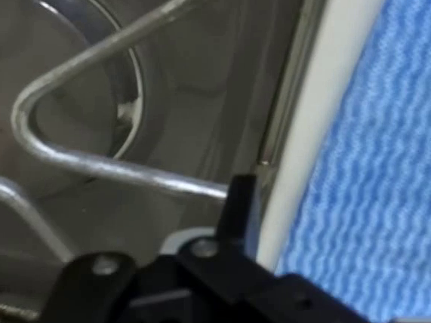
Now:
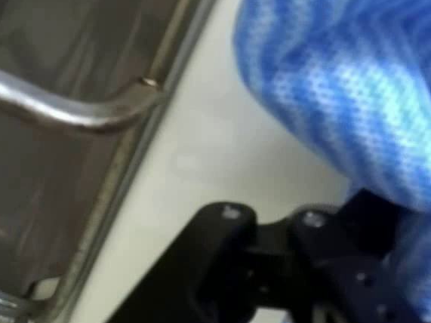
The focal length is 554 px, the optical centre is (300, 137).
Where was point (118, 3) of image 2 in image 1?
[232, 115]
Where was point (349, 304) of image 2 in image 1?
on the gripper
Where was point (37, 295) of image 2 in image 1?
out of view
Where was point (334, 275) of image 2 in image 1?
on the gripper
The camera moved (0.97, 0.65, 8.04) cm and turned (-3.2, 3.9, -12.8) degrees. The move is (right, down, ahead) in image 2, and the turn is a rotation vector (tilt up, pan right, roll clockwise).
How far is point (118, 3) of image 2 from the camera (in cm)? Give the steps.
Match in image 1: (232, 115)
Lens distortion: small
Without the rotation = (232, 115) rotated by (3.2, -3.9, 12.8) degrees = (203, 65)
Parallax in x = 203 - 118 = 85 px
Pixels from centre = 203 - 300 = -97 px
Depth = (focal length * move right - pixels from centre * move ahead) / parallax = (554 * 0.97 - (-97) * 8.04) / 85 = (537.38 - (-779.88)) / 85 = 1317.26 / 85 = 15.5 cm
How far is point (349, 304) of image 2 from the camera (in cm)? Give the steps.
Match in image 1: it moves with the camera, so can't triangulate
Depth by eye ~ 9.3 cm
